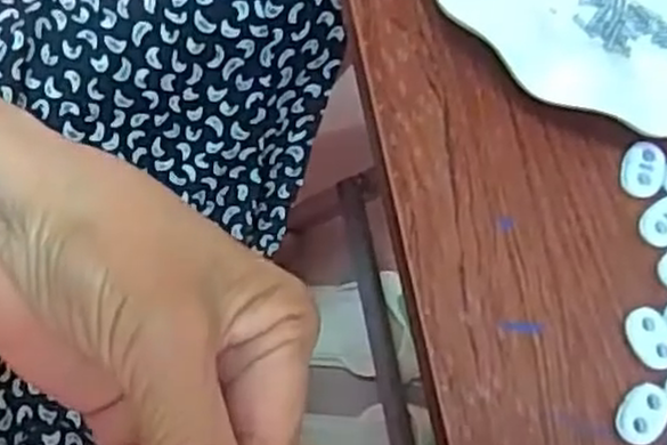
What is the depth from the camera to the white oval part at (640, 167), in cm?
32.6
